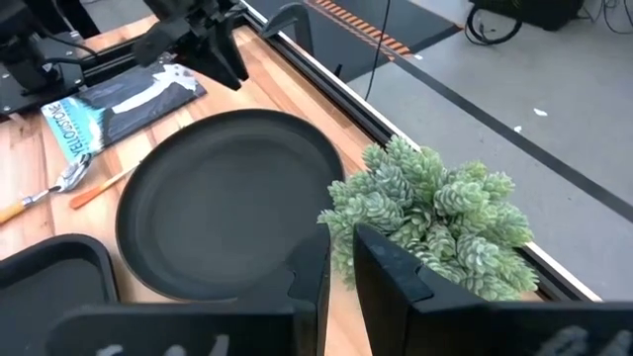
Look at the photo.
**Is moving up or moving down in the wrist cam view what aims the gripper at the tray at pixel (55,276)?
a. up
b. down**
b

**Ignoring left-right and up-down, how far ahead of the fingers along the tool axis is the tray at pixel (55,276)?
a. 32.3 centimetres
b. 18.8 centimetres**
b

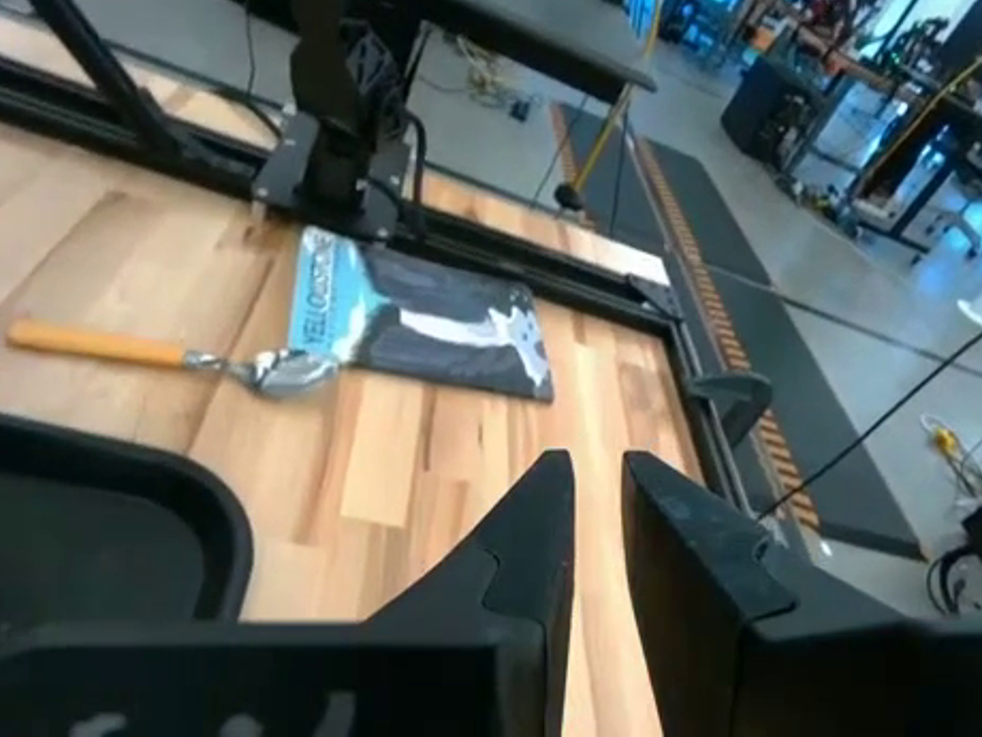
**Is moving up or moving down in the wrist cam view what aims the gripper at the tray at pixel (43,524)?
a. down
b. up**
a

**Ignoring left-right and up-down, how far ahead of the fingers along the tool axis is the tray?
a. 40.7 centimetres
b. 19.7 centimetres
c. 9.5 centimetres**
b

